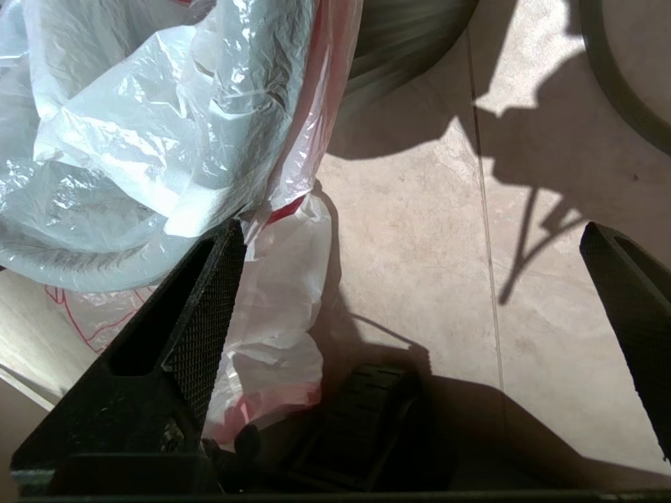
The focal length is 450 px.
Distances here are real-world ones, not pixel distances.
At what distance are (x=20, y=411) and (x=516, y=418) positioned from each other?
3.549 feet

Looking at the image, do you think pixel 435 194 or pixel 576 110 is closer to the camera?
pixel 576 110

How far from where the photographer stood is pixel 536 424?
1.459ft

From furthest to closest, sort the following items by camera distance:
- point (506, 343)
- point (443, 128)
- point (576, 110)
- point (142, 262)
point (506, 343) > point (443, 128) > point (576, 110) > point (142, 262)

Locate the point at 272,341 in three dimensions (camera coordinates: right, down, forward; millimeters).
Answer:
(-60, 86, 441)

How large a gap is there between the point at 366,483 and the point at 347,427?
0.05 m

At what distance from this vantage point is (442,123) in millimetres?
358

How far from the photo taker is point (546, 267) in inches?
14.36

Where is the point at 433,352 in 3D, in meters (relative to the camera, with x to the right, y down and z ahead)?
(0.104, 0.107, 0.470)

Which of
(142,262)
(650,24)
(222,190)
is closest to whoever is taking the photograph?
(222,190)

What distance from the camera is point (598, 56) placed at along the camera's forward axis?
280 millimetres

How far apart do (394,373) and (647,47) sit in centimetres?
34.5

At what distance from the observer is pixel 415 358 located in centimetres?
48.8

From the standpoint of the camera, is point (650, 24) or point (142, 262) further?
point (650, 24)

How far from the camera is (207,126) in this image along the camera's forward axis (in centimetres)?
12.2

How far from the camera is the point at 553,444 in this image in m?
0.45

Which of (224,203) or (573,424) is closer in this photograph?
(224,203)

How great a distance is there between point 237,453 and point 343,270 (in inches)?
7.85

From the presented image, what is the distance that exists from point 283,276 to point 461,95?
0.748ft

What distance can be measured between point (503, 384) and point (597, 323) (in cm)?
12.1

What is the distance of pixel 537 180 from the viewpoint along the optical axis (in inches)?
13.37

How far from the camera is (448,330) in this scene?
0.45 meters

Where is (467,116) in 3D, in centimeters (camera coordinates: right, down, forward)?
(10.4, -10.7, 34.6)
